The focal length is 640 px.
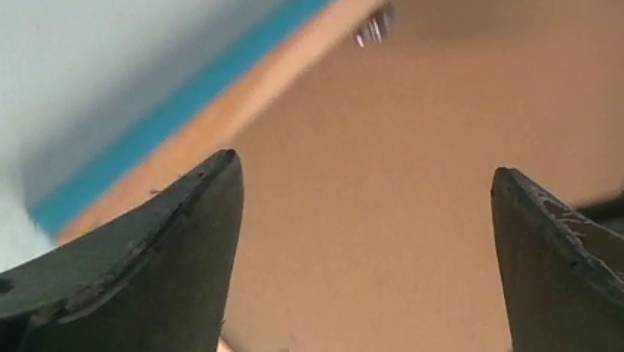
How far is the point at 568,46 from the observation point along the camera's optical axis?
14.46 inches

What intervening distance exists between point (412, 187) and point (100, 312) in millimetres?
246

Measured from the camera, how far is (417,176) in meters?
0.312

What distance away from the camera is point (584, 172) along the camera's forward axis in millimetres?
443

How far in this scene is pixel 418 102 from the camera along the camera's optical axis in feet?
0.961

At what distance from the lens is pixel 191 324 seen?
11.4 centimetres

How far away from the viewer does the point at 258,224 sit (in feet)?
0.848

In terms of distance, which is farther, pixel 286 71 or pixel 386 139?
pixel 386 139

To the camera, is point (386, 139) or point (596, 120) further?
point (596, 120)

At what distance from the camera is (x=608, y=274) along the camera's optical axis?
0.081 m

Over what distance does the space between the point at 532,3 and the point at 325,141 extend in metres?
0.152

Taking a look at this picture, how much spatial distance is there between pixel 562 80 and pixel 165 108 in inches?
10.29

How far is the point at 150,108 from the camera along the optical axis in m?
0.214

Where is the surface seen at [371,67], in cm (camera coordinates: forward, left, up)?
(26.5, -2.5, 4.6)

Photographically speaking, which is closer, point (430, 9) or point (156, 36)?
point (156, 36)

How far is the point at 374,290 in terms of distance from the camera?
0.322 m

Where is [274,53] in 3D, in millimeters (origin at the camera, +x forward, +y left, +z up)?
(231, 13, 45)

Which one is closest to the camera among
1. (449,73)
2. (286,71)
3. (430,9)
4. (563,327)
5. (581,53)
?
(563,327)

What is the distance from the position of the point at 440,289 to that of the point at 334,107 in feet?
0.496

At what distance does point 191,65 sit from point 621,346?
0.175 meters

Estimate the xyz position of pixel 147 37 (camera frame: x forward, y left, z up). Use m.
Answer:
(0.204, 0.052, 0.044)

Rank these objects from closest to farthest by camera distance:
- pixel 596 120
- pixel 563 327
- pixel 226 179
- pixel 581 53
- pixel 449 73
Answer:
pixel 563 327 → pixel 226 179 → pixel 449 73 → pixel 581 53 → pixel 596 120

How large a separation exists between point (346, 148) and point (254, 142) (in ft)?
0.157
